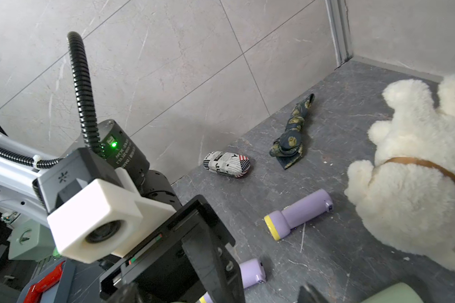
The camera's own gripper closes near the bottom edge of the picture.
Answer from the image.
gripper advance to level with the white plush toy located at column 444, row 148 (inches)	8.1
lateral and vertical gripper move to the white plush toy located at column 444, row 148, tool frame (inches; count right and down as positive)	[+11.2, +0.9]
